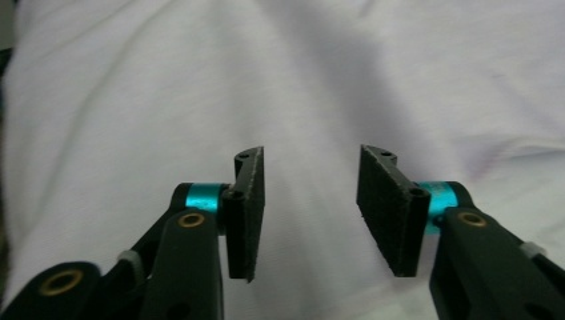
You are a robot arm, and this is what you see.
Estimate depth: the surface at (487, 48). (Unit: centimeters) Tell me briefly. About 20.0 centimeters from the camera.
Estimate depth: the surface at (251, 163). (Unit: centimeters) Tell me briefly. About 9.2 centimeters from the camera.
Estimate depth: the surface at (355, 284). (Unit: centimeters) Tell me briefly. About 12.1 centimeters from the camera.
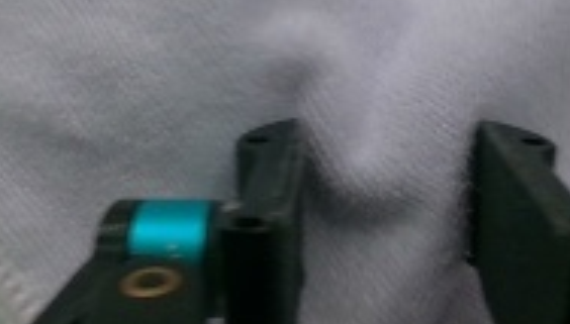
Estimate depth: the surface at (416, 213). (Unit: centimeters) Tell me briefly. About 10.1 centimeters from the camera.
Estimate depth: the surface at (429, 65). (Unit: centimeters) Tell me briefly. About 11.3 centimeters from the camera.
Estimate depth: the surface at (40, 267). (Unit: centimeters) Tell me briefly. About 9.8 centimeters from the camera.
